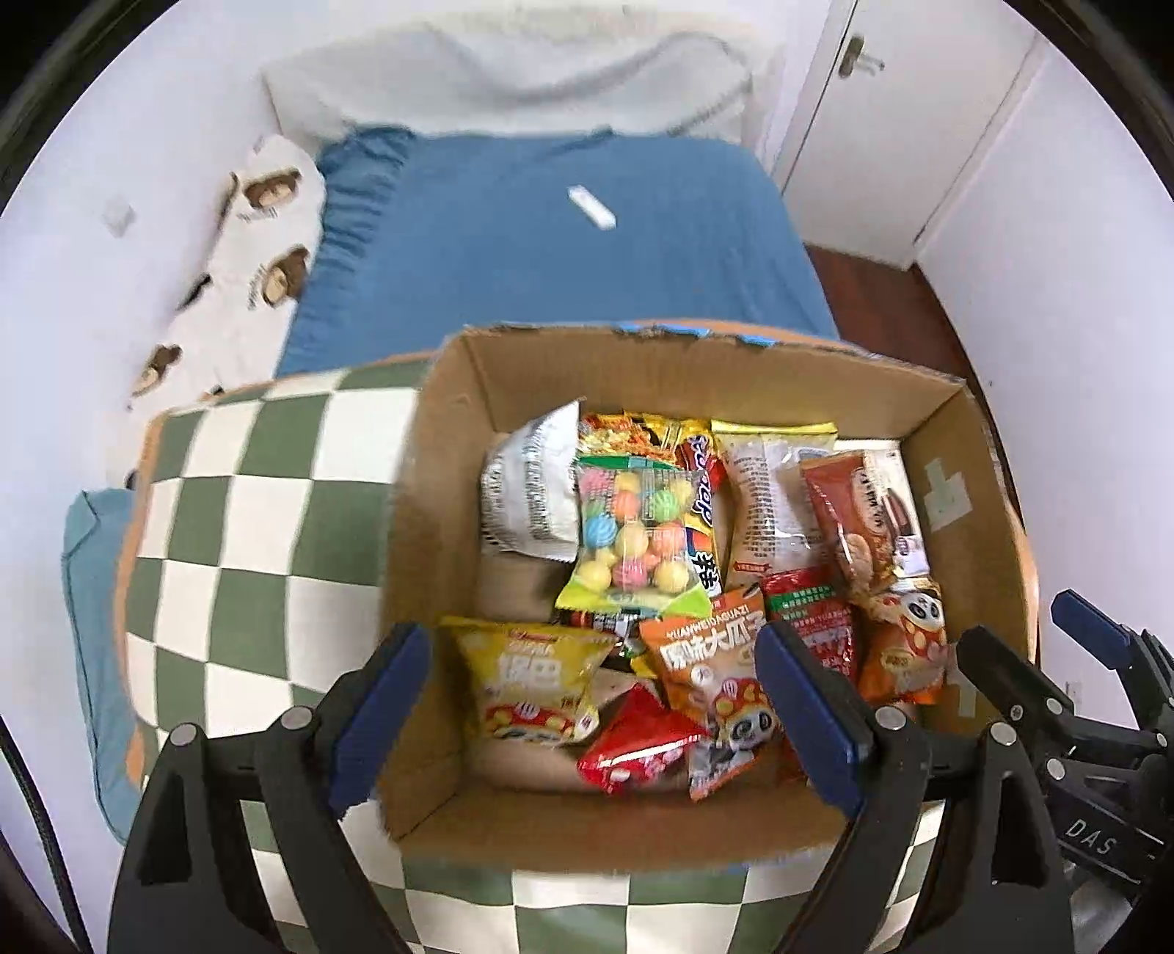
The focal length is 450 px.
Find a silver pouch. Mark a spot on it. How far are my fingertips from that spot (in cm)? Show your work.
Where the fingertips would meet: pixel (590, 609), depth: about 13.1 cm
Silver pouch: pixel (529, 492), depth: about 23.0 cm
Forward = object depth - fingertip depth = 23.0 - 13.1 = 9.9 cm
Right of the fingertips: about -3.1 cm
Down from the fingertips: about -3.4 cm
Total distance = sqrt(forward^2 + right^2 + down^2) = sqrt(9.9^2 + (-3.1)^2 + (-3.4)^2) = 10.9 cm
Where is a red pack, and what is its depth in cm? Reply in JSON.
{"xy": [639, 742], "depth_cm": 19.6}
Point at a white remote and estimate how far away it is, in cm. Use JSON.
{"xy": [591, 206], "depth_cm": 88.5}
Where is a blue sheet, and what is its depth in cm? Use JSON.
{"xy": [551, 243], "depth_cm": 83.8}
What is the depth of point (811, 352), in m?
0.22
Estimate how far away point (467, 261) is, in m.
0.81
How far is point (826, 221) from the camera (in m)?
1.38
